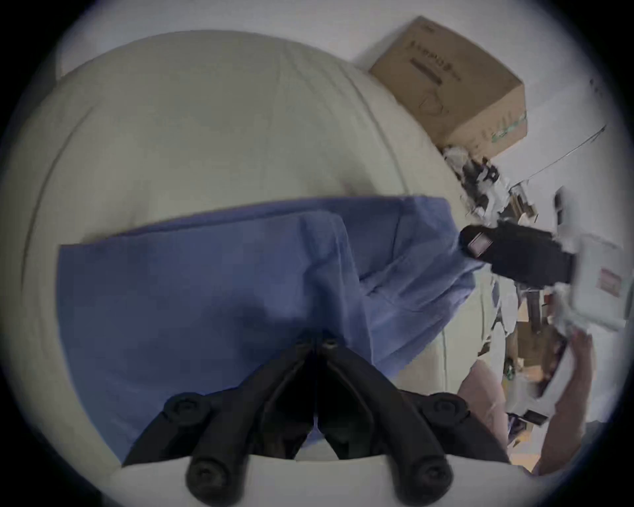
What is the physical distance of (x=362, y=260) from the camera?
0.154 meters

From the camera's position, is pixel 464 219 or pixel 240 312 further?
pixel 464 219

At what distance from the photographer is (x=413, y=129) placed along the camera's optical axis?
1.482 ft

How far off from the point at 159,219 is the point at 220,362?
0.325 feet

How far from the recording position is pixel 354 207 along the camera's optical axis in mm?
172

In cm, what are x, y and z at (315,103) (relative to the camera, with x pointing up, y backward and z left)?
(23.1, -22.7, 0.3)

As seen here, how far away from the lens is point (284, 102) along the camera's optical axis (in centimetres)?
19.5

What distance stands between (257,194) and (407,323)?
169mm

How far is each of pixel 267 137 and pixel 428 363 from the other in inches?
11.85

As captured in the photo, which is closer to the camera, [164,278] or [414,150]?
[164,278]

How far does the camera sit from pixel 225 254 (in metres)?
0.105

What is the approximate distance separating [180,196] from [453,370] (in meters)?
0.370

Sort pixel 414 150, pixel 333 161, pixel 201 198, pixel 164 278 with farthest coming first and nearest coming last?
pixel 414 150, pixel 333 161, pixel 201 198, pixel 164 278

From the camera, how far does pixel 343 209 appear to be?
166 mm

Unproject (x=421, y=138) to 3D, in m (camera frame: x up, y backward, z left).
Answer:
(0.359, -0.450, -0.320)

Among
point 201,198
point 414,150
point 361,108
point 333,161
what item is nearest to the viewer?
point 201,198

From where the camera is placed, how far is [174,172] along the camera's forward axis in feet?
0.356

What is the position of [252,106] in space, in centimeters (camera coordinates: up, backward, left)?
(17.3, -16.7, 7.6)

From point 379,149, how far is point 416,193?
3.60 inches

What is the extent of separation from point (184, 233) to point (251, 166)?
0.260 ft

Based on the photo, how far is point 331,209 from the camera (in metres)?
0.160

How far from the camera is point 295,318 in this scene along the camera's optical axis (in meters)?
0.112
